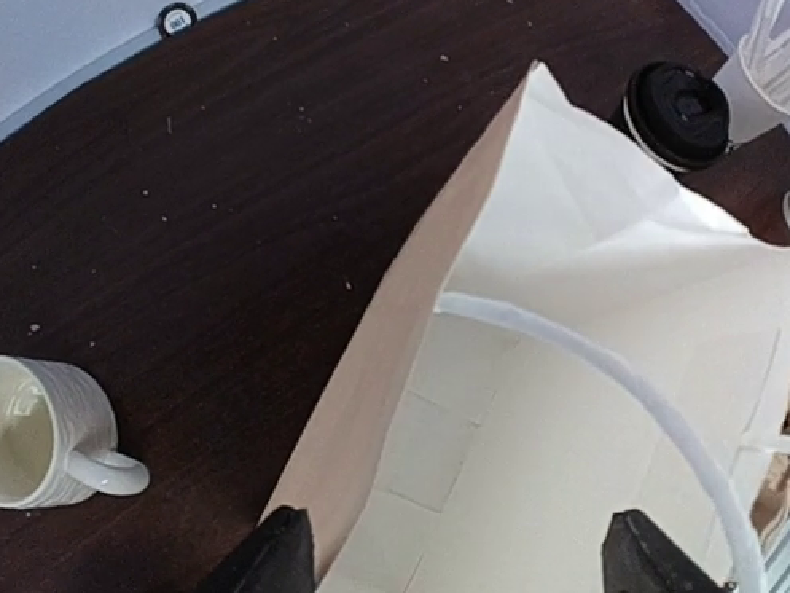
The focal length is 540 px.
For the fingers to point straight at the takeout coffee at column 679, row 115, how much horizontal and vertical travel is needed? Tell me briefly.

15.5 centimetres right and 3.8 centimetres up in the gripper's frame.

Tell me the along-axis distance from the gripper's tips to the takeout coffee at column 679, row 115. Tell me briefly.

Approx. 29.5 centimetres.

